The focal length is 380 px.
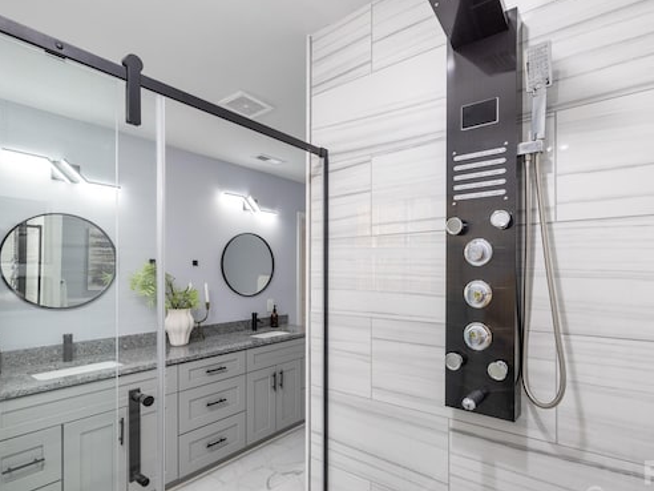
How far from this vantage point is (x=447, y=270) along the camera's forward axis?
1182mm

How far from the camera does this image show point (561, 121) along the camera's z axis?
3.37 feet

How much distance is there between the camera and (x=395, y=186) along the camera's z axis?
1396 millimetres

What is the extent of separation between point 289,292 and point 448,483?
1.23 m

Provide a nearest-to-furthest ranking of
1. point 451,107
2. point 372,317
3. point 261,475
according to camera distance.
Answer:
point 451,107, point 372,317, point 261,475

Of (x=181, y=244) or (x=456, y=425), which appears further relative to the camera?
(x=181, y=244)

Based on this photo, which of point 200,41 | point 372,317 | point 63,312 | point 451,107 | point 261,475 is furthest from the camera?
point 261,475

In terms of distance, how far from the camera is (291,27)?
5.45 feet

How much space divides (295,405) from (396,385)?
1.38 metres

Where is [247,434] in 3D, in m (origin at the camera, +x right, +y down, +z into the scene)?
(-0.45, 1.10, 2.21)

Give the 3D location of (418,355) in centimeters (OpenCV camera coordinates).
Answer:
(32, 39, 130)

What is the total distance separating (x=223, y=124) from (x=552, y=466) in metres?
1.67

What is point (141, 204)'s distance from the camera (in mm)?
1137

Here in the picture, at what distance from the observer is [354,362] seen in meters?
1.50

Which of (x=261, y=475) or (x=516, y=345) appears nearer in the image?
(x=516, y=345)

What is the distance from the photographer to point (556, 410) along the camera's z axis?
1.00 metres

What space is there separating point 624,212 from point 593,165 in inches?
5.7

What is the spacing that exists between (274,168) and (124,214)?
0.94 m

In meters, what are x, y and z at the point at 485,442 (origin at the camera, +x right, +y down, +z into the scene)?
(0.50, 0.61, 1.13)

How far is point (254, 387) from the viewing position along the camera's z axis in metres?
2.25

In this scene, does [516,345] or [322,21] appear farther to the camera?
[322,21]

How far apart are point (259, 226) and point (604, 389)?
1581mm

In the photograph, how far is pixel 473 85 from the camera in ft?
3.74
